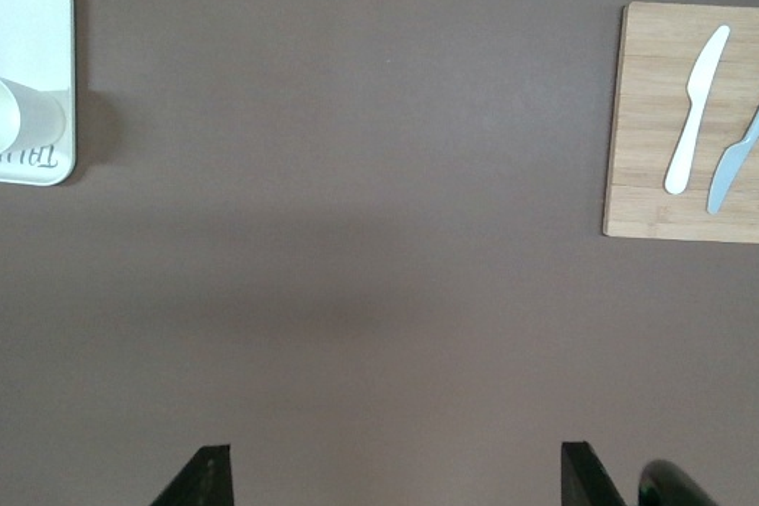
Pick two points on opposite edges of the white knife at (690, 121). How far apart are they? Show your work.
Actual size: about 16.9 cm
Edges: (670, 192), (716, 31)
Apparent size = sqrt((716 - 670)^2 + (192 - 31)^2) = 167 px
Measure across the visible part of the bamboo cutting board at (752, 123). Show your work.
Actual size: about 24.0 cm
Edges: (747, 241), (758, 9)
Apparent size = sqrt((758 - 747)^2 + (241 - 9)^2) = 232 px
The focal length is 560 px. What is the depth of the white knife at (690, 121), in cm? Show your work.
Distance = focal length * actual size / apparent size = 560 * 16.9 / 167 = 56.7 cm
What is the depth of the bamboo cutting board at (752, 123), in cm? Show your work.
Distance = focal length * actual size / apparent size = 560 * 24.0 / 232 = 57.9 cm
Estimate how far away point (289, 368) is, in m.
0.635
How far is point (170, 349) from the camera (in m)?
0.630
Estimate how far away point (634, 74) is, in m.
0.574
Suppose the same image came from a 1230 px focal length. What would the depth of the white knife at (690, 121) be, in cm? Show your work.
Distance = focal length * actual size / apparent size = 1230 * 16.9 / 167 = 124.5 cm
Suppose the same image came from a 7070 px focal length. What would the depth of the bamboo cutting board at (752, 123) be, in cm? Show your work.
Distance = focal length * actual size / apparent size = 7070 * 24.0 / 232 = 731.4 cm
